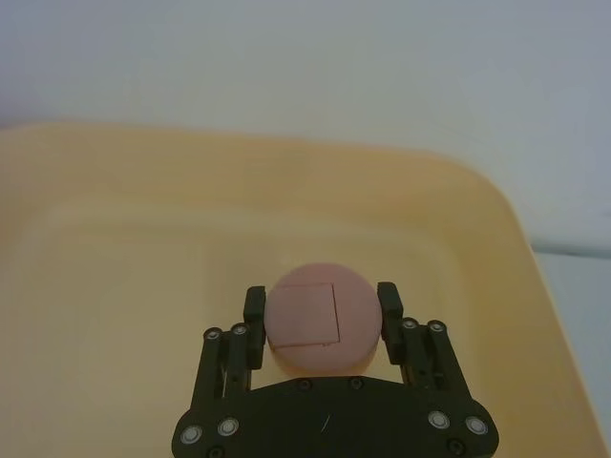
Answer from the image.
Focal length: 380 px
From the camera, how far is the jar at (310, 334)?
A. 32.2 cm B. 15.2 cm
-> B.
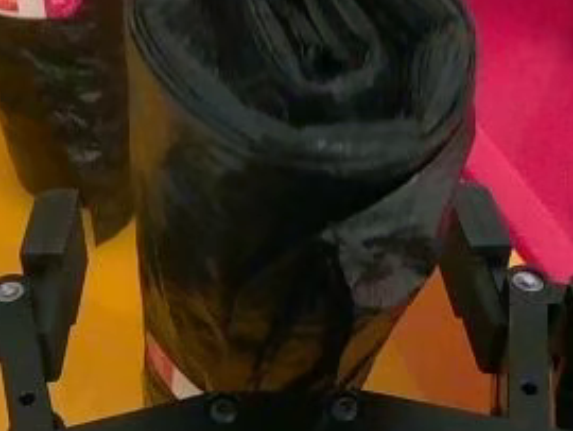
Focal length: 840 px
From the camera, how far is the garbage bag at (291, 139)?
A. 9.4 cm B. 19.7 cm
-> A.
